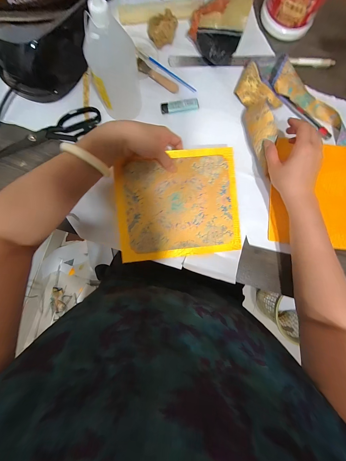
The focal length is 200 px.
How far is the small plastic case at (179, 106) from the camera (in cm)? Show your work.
Opposite edges: (160, 109), (198, 103)
Physical size ≈ 8.1 cm
Size in the image = √((198 − 160)² + (109 − 103)²) = 38 px
Depth = focal length × physical size / size in the image = 200 × 8.1 / 38 = 42.6 cm
